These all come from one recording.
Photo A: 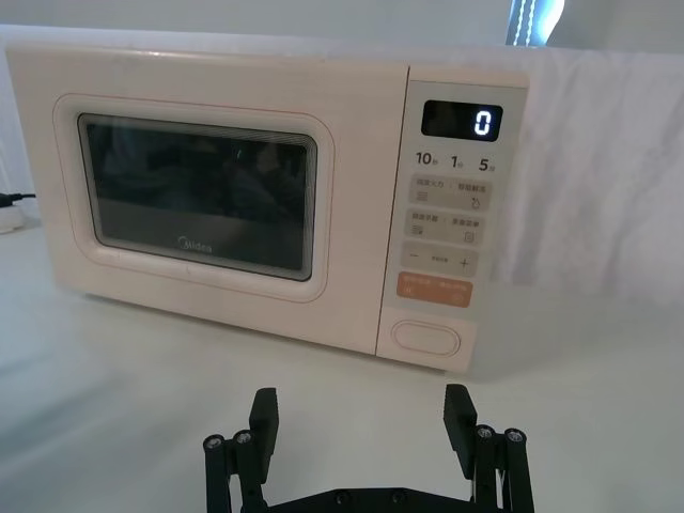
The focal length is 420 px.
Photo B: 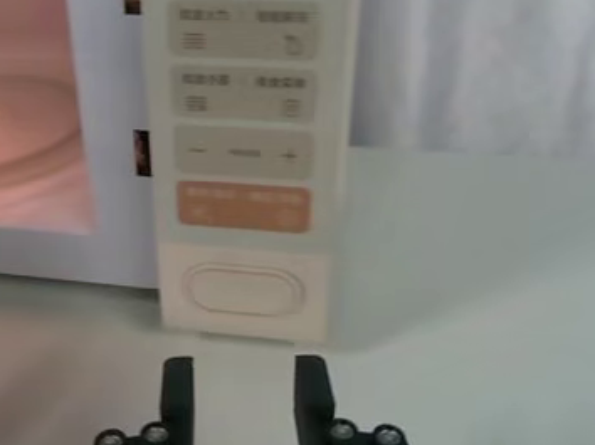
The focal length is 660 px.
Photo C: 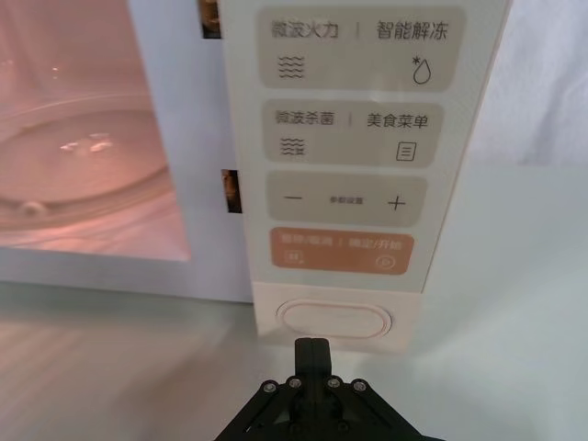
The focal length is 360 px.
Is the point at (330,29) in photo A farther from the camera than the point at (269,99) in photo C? yep
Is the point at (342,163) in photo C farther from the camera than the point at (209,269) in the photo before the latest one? nope
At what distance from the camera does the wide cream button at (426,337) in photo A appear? roughly 35.4 cm
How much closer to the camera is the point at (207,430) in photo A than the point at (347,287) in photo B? 8.9 cm
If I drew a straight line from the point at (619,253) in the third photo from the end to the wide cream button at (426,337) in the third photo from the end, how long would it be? roughly 41.4 cm
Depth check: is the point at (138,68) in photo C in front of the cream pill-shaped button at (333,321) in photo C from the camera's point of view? nope
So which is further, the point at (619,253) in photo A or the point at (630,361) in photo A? the point at (619,253) in photo A
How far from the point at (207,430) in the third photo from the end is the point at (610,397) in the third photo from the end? roughly 33.8 cm
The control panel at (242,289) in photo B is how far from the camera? roughly 31.3 cm
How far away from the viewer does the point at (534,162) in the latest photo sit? roughly 46.0 cm
